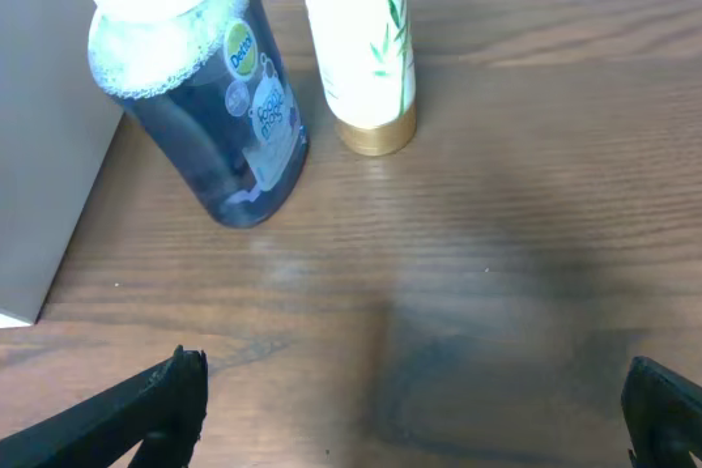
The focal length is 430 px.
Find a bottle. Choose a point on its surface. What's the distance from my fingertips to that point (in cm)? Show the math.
Where the fingertips would meet: pixel (412, 389), depth: about 9.5 cm
Bottle: pixel (186, 66), depth: about 15.1 cm
Ahead = object depth - fingertip depth = 15.1 - 9.5 = 5.6 cm
Right of the fingertips: about -8.1 cm
Down from the fingertips: about -9.5 cm
Distance = sqrt(ahead^2 + right^2 + down^2) = sqrt(5.6^2 + (-8.1)^2 + (-9.5)^2) = 13.7 cm
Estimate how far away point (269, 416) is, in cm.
17.5
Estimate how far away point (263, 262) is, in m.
0.21
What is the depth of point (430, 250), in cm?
21.1
